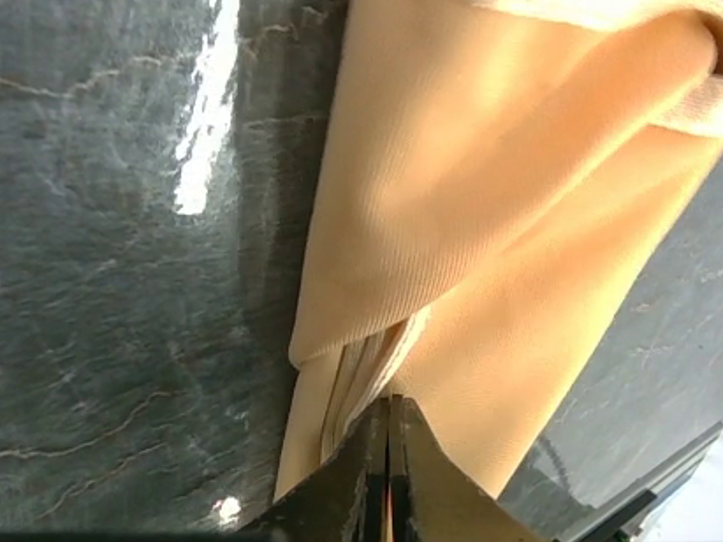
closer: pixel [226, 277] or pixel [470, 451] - Pixel [226, 277].
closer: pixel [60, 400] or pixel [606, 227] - Pixel [60, 400].
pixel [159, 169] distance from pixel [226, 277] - 0.022 meters.
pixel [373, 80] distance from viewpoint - 0.100 meters.
